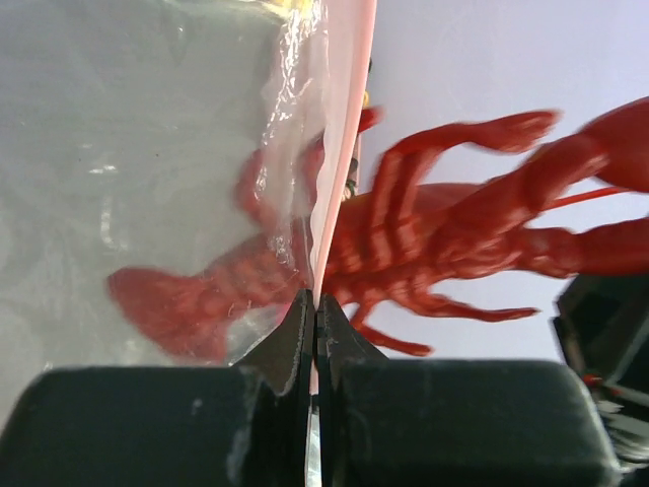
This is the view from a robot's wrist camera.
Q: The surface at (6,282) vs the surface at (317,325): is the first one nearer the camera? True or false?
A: False.
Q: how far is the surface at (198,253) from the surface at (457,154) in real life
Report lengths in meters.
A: Close to 0.570 m.
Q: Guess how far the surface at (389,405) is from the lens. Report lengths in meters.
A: Estimated at 0.032 m.
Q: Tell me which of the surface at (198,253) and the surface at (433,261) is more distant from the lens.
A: the surface at (198,253)
